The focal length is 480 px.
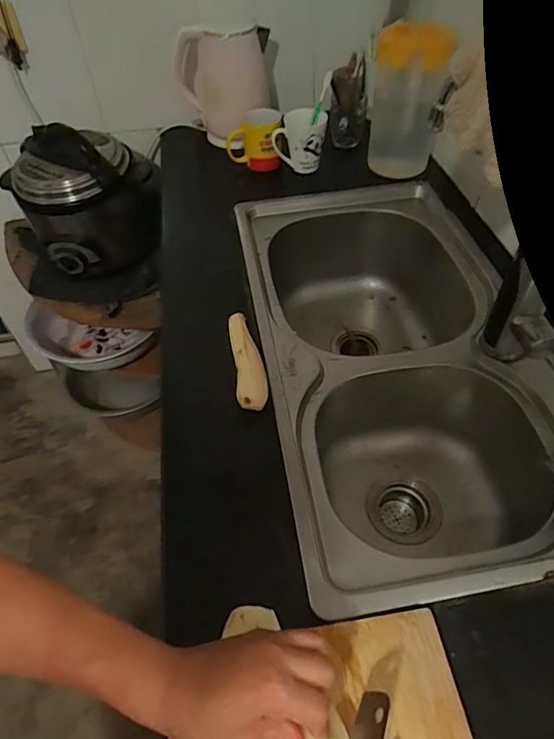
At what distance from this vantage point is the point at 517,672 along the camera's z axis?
41.5 cm

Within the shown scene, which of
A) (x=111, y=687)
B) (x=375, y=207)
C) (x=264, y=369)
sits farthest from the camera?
(x=375, y=207)

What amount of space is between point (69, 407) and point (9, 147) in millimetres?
780

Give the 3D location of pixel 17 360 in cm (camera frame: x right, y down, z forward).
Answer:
(-89.7, -3.1, 164.7)

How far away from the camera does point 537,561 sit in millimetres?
463

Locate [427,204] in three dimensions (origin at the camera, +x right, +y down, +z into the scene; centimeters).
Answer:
(26.9, -29.4, 84.8)

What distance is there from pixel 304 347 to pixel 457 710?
1.393 feet

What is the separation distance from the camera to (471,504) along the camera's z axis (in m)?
0.69

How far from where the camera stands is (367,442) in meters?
0.73

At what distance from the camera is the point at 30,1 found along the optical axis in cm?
93.0

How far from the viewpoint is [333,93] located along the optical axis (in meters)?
0.92

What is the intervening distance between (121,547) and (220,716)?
1.07 m

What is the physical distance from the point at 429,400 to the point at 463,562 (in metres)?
0.27

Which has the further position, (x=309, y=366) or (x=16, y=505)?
(x=16, y=505)

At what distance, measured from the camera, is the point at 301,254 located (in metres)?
0.90

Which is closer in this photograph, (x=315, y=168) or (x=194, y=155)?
(x=315, y=168)

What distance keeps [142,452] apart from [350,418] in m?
0.90

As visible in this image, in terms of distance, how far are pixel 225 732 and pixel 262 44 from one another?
39.94 inches

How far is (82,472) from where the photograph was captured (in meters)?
1.40

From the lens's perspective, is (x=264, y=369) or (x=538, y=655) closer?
(x=538, y=655)

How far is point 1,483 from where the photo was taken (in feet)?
4.63

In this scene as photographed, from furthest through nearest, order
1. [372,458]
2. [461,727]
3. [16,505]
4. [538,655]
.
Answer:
[16,505]
[372,458]
[538,655]
[461,727]

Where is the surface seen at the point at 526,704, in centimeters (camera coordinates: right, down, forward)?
(21.0, 28.3, 40.2)
